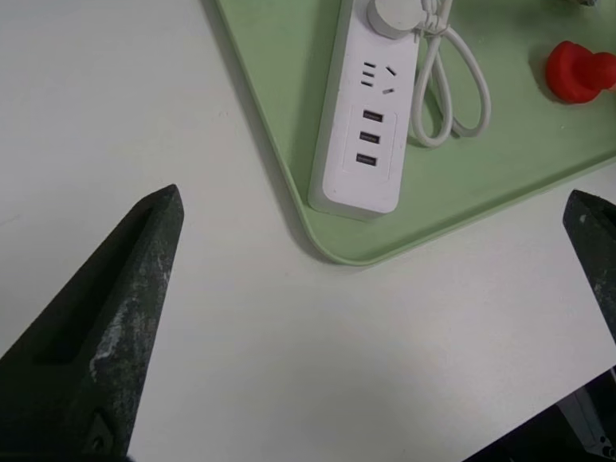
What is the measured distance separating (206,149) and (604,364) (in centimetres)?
32.0

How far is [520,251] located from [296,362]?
7.03 inches

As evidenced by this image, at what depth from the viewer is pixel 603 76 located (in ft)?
1.161

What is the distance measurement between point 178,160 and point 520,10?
286mm

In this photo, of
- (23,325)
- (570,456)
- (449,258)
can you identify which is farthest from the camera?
(570,456)

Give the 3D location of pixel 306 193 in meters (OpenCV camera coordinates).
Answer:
(0.000, -0.024, 0.321)

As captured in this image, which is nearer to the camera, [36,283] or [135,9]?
[36,283]

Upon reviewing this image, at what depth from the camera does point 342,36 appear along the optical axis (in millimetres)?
318

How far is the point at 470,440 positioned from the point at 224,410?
0.161 m

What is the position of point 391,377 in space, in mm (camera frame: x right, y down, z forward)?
(53, 92, 322)

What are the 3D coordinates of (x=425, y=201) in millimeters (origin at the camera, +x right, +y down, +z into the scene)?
(80, -20, 342)

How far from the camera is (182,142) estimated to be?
30.8 cm

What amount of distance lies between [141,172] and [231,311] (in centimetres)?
9.5

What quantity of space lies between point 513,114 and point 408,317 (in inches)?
6.77

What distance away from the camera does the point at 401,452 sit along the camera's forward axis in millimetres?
317

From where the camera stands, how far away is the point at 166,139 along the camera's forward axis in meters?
0.306

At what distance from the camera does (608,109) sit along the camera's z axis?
15.66 inches

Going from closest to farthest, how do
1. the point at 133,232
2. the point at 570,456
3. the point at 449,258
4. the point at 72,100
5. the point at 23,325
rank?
the point at 133,232 → the point at 23,325 → the point at 72,100 → the point at 449,258 → the point at 570,456

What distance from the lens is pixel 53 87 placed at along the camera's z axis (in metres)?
0.294

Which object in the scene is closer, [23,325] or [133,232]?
[133,232]

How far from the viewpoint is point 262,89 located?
0.322 m

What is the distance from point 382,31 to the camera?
309mm

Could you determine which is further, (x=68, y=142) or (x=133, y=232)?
(x=68, y=142)
